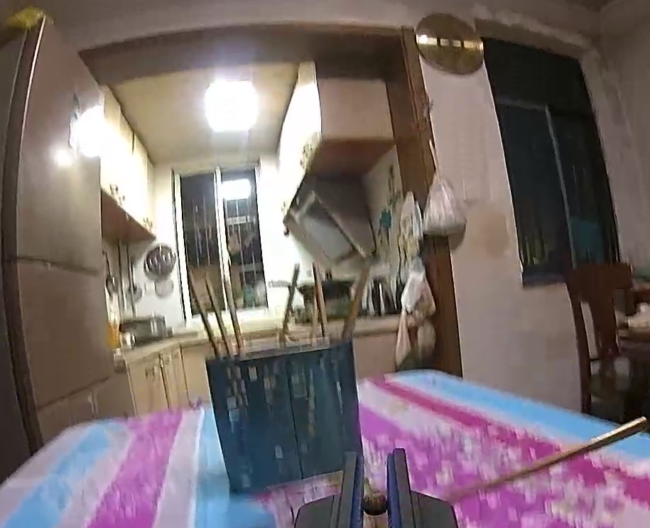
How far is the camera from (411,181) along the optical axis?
191.4 cm

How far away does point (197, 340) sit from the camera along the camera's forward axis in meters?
3.203

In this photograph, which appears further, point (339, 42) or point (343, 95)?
point (343, 95)

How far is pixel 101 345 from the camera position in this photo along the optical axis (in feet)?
4.119

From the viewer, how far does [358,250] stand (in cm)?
258.2

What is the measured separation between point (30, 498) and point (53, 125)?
101.8cm

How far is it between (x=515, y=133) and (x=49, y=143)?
195.5 cm

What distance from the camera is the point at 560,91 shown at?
2125 millimetres

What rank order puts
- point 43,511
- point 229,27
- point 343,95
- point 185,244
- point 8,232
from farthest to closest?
point 185,244 > point 343,95 > point 229,27 > point 8,232 > point 43,511

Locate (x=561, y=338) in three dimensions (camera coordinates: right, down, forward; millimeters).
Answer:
(1103, 317, 1815)

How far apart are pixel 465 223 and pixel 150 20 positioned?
1.659 m

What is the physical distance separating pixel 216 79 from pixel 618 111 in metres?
2.406

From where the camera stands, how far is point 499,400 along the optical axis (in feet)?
1.945

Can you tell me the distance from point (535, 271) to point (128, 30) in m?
2.176

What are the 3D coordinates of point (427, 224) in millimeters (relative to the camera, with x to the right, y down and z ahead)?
(396, -160, 1690)

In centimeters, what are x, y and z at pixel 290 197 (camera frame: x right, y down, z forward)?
(-24.1, -46.5, 304.5)

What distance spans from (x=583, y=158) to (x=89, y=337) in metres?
2.461

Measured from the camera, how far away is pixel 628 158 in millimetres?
2053

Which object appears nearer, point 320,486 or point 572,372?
point 320,486

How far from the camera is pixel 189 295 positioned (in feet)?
12.063

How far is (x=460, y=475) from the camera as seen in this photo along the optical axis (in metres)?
0.362

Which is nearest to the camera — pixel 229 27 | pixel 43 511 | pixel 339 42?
pixel 43 511
